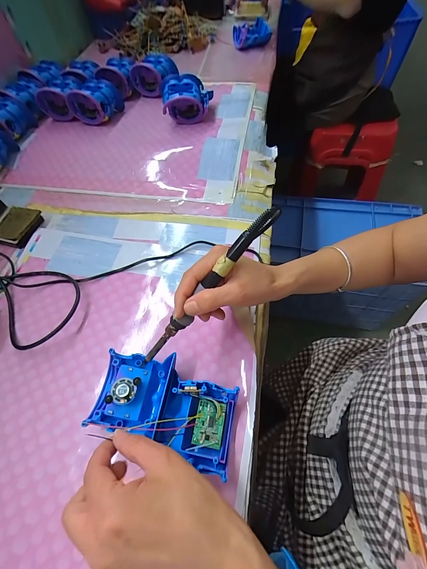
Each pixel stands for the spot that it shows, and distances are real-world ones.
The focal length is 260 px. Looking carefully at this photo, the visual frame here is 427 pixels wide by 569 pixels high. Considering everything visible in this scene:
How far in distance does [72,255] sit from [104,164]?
0.21 meters

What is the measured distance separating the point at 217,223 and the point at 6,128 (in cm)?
49.3

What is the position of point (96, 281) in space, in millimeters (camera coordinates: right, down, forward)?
(-177, -4, 398)

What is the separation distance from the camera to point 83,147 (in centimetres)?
54.5

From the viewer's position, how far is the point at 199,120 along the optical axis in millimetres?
555

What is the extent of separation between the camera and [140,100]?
0.63 meters

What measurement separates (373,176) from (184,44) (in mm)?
826

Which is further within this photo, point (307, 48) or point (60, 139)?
point (307, 48)

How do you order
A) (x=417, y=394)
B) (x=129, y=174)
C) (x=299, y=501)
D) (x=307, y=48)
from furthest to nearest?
(x=307, y=48), (x=129, y=174), (x=299, y=501), (x=417, y=394)

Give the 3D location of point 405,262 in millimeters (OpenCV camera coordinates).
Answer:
(248, -28, 337)

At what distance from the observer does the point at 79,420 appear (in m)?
0.31

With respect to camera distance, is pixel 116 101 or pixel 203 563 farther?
pixel 116 101

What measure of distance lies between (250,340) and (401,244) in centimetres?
22.6

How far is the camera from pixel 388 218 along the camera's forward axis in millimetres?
861

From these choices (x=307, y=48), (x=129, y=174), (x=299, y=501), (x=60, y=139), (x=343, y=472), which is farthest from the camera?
(x=307, y=48)

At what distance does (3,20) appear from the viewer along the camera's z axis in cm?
58.2

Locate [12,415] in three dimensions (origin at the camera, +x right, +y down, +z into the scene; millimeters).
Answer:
(-241, 157, 314)

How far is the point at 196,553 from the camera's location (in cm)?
16.7

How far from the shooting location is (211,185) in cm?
48.5

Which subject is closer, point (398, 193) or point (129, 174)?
point (129, 174)

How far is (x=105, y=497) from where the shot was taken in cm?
17.3

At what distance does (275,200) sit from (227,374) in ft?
2.51

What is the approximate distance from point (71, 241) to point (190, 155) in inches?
10.71
